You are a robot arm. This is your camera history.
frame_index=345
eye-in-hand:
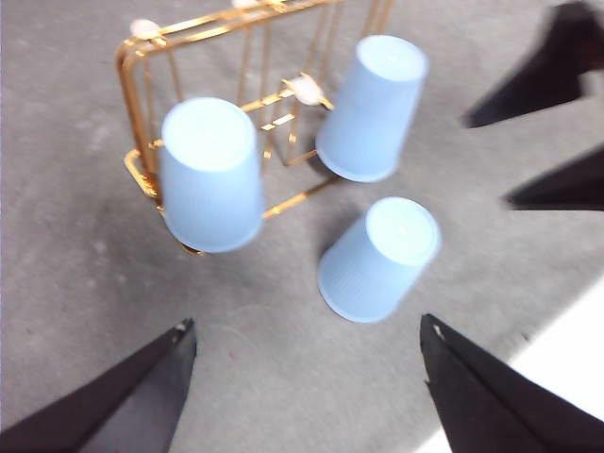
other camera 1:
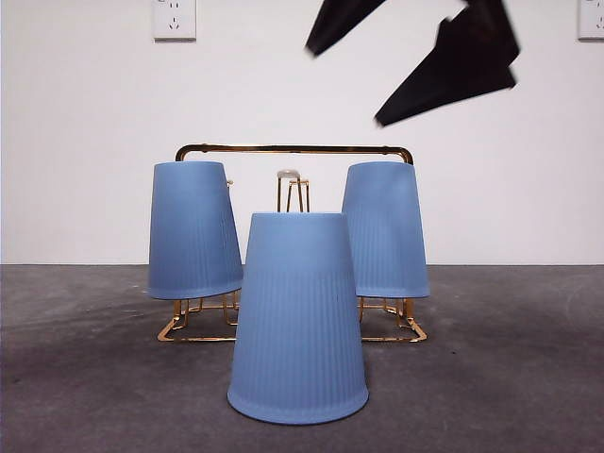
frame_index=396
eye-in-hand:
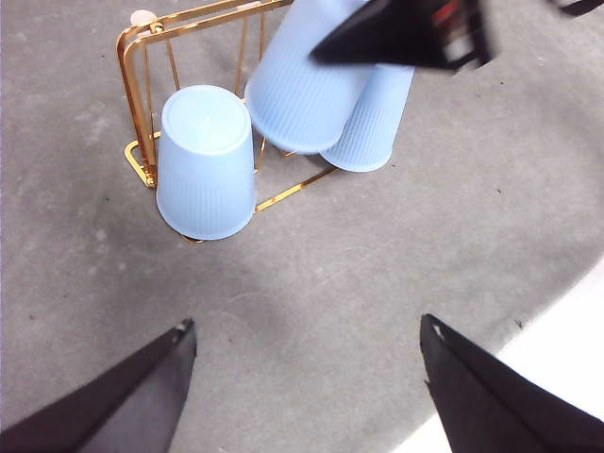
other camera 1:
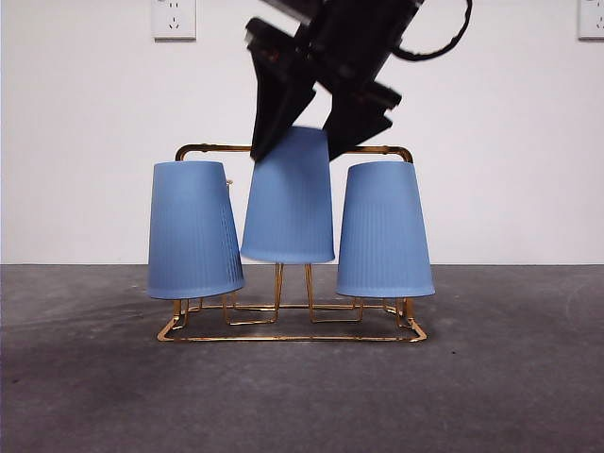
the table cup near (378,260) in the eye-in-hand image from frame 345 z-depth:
30.6 cm.
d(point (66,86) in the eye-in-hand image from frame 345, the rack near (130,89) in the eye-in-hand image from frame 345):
22.2 cm.
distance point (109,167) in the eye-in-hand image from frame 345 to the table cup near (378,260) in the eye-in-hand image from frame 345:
27.7 cm.
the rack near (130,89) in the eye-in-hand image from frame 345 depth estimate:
28.1 cm.
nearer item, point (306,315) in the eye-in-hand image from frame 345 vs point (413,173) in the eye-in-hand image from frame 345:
Point (306,315) in the eye-in-hand image from frame 345.
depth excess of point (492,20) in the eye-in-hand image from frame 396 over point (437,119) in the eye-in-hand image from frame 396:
12.1 cm.
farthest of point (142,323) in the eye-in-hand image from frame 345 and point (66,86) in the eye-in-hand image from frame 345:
Point (66,86) in the eye-in-hand image from frame 345.
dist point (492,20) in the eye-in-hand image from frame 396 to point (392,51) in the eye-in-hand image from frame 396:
51.9 cm.
